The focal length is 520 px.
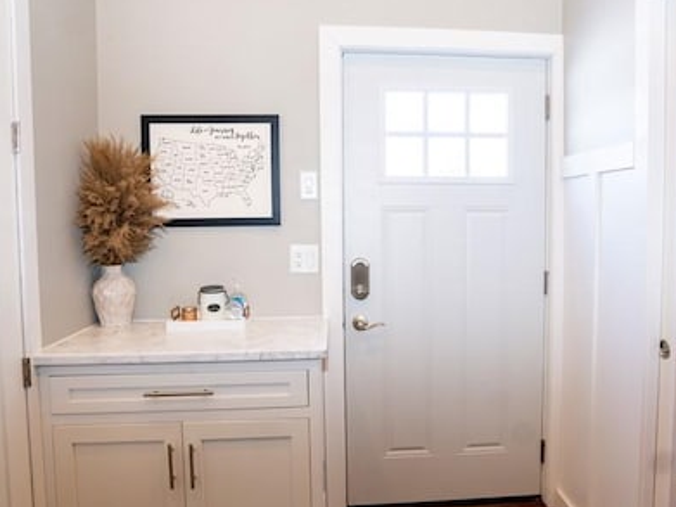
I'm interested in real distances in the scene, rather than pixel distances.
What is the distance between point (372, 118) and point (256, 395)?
1205 mm

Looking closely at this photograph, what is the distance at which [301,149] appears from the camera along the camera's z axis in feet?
7.04

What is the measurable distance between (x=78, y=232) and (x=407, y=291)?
1272 millimetres

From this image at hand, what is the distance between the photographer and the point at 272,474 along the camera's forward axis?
1.70 meters

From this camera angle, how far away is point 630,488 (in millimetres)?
1593

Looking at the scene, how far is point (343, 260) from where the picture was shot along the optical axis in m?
2.21

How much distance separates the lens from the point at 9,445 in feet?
5.22

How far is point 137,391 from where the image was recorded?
1.69m

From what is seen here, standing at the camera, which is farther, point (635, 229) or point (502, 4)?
point (502, 4)

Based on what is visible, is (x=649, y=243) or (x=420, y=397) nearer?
(x=649, y=243)

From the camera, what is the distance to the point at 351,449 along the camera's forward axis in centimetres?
229

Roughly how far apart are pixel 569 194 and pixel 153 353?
1660 millimetres

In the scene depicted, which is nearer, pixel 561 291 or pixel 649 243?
pixel 649 243

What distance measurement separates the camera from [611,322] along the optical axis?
1713mm

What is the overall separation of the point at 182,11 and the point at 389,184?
1066mm

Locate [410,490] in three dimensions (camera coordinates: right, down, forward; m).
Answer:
(0.33, 1.06, 2.30)

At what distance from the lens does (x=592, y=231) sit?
184 centimetres

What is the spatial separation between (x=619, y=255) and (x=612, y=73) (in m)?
0.63

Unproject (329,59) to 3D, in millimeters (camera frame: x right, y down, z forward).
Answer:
(-26, -785, 2098)

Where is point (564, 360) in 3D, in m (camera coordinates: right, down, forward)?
(0.97, 0.46, 2.11)

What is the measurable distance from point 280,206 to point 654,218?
54.1 inches
